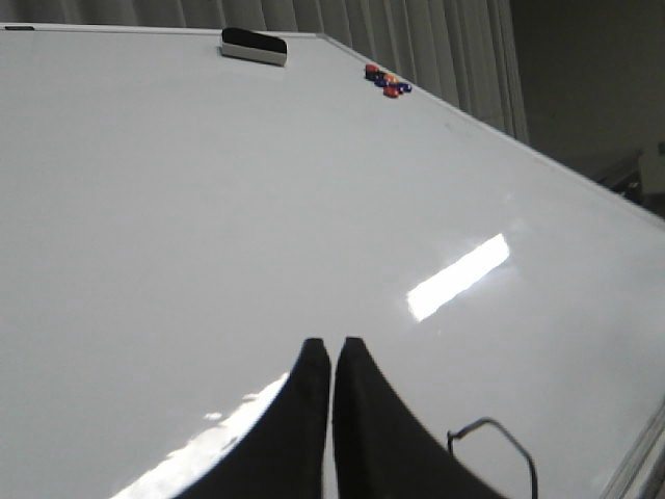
Please compute the straight-line distance between the spot at pixel 368,296 and the spot at pixel 125,130. Give it in cm. Leave out the unit. 30.3
Identify the one closer to the camera: the spot at pixel 368,296 or the spot at pixel 142,343. spot at pixel 142,343
Does the spot at pixel 83,272 sit beyond the 50 cm mark from the camera? Return a boolean. false
What depth would a depth sensor at the camera report for the spot at pixel 335,424? Give it in cm. Leave out the unit. 10.2
How far into the scene is the spot at pixel 275,305, counting from the camera? Give it in cm. Leave out the unit. 39.0
